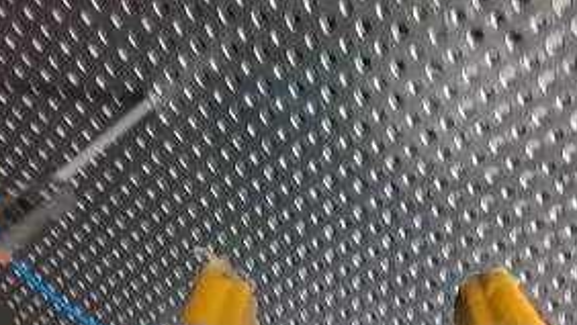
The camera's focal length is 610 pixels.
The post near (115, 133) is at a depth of 37.1 cm.
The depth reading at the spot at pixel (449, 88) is 34.1 cm.
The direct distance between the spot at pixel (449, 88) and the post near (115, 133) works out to 19.3 cm.
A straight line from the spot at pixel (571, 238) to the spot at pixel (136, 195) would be 29.6 cm long.
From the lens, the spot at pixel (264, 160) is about 40.3 cm away.
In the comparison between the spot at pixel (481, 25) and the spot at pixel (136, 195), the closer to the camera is the spot at pixel (481, 25).
